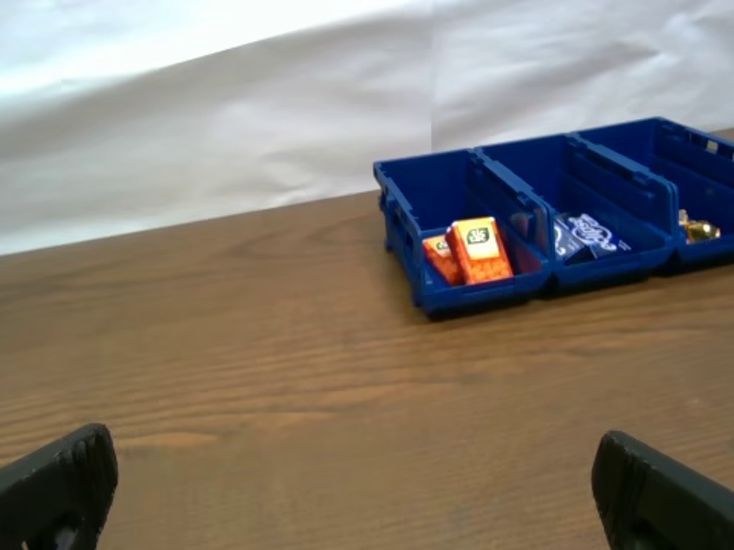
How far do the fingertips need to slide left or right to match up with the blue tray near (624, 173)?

Estimate: 0.210 m right.

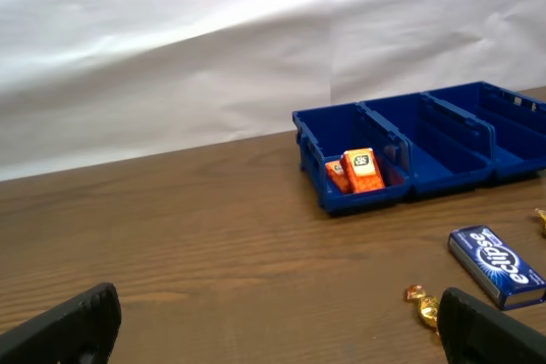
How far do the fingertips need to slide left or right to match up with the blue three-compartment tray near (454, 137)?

Estimate: 0.214 m right.

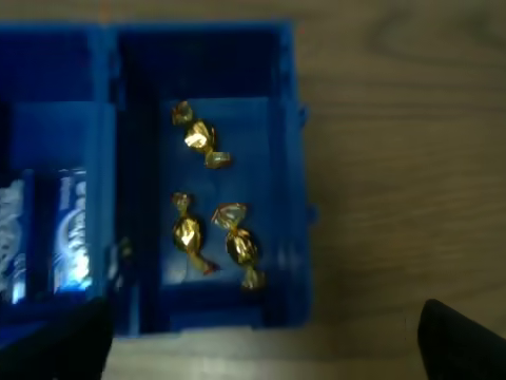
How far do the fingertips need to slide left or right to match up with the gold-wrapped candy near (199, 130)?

Estimate: 0.051 m left.

